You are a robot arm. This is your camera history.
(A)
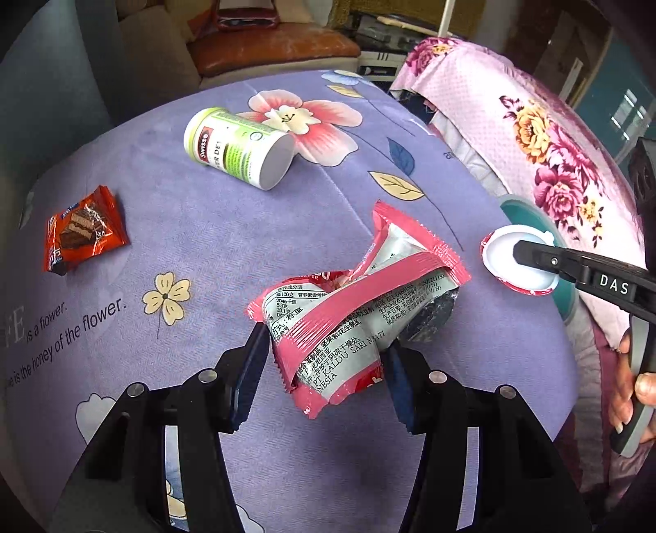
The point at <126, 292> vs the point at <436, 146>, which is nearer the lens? the point at <126, 292>
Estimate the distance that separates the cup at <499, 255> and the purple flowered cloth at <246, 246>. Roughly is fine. 19 centimeters
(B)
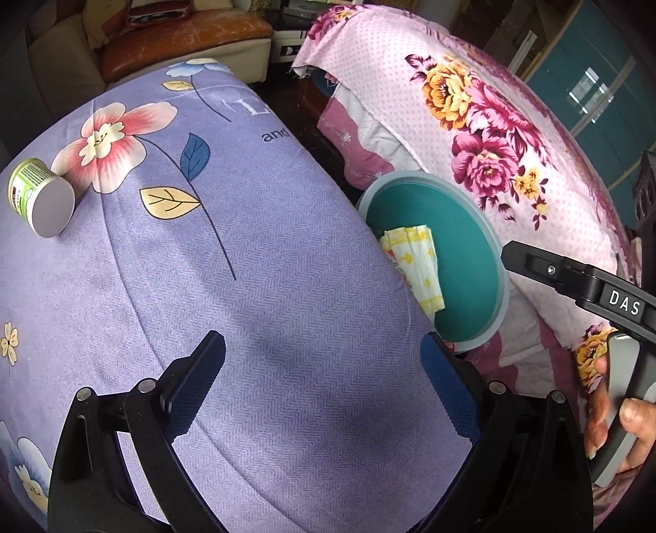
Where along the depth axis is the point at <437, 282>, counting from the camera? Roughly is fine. 35 centimeters
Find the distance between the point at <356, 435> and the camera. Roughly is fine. 13 centimeters
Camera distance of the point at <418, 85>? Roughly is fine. 34 centimeters
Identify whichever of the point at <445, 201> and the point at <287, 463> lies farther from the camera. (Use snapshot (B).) the point at <445, 201>
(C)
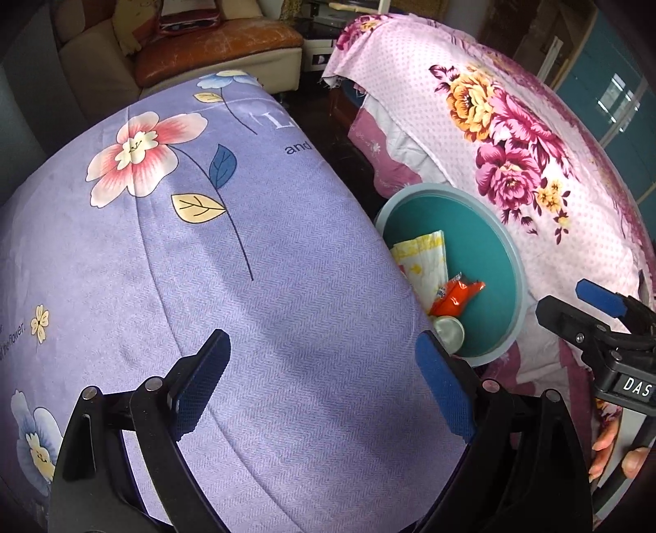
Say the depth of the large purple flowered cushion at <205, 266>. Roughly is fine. 17 centimeters
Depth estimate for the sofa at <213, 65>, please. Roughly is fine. 60 centimeters
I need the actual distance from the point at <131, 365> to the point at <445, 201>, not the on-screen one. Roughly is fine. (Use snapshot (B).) 40 centimeters
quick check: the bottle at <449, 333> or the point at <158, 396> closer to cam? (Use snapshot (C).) the point at <158, 396>
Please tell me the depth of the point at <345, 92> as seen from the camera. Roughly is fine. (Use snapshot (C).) 61 centimeters
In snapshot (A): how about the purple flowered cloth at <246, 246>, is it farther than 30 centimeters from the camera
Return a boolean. false
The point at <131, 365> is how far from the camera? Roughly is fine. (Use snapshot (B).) 11 centimeters
